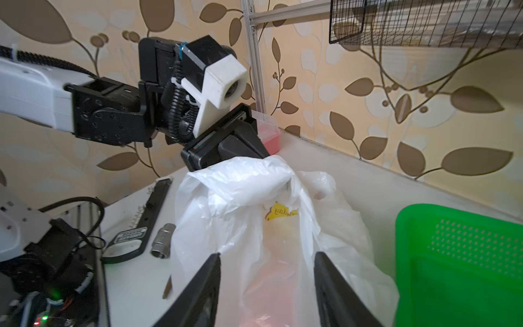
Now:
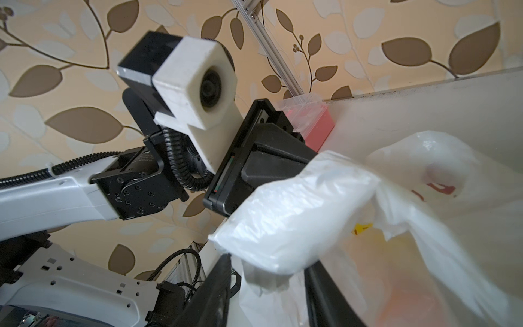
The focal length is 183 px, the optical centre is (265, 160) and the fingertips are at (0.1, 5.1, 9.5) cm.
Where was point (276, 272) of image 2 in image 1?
[229, 202]
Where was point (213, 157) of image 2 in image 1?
[202, 126]
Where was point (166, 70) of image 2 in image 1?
[216, 67]
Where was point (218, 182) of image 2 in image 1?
[199, 143]
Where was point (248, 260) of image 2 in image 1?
[216, 192]
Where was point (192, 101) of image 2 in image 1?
[223, 92]
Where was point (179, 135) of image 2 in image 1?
[185, 99]
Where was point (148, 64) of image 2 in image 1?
[205, 57]
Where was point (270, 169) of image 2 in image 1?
[239, 150]
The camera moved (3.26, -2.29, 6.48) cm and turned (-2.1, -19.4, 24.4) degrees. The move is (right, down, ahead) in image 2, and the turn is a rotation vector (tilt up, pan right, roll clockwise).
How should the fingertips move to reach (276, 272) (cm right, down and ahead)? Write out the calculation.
Match in image 1: (229, 202)
Lens distortion: small
With the camera's turn undone = (229, 202) rotated by (2.1, 19.4, -24.4) degrees = (309, 193)
Shift in y = 193 - 272 = -79 px
Pixels from centre = 193 - 160 = 33 px
Depth = (focal length * move down - pixels from centre * move ahead) / shift = (183 * (-2.29) - 33 * 6.48) / (-79) = (-419.07 - 213.84) / (-79) = -632.91 / (-79) = 8.0 cm
Right of the camera ≈ 0.5 cm
Down from the camera ≈ 4.6 cm
Offset = (right, down, depth) - fingertips = (0.5, 4.6, 8.0) - (0.1, 5.1, 9.5) = (0.4, -0.5, -1.5) cm
If I closed now, would that point be between the fingertips? maybe
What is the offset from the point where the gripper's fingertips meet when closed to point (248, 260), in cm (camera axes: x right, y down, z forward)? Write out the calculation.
Match in image 1: (216, 192)
Lens distortion: small
With the camera's turn undone = (216, 192) rotated by (2.1, 19.4, -24.4) degrees = (293, 189)
Shift in y = 189 - 260 = -71 px
Pixels from centre = 189 - 160 = 29 px
Depth = (focal length * move down - pixels from centre * move ahead) / shift = (183 * (-2.29) - 29 * 6.48) / (-71) = (-419.07 - 187.92) / (-71) = -606.99 / (-71) = 8.5 cm
Right of the camera ≈ -0.8 cm
Down from the camera ≈ 4.4 cm
Offset = (right, down, depth) - fingertips = (-0.8, 4.4, 8.5) - (0.1, 5.1, 9.5) = (-0.9, -0.7, -1.0) cm
If I closed now, would that point be between the fingertips? maybe
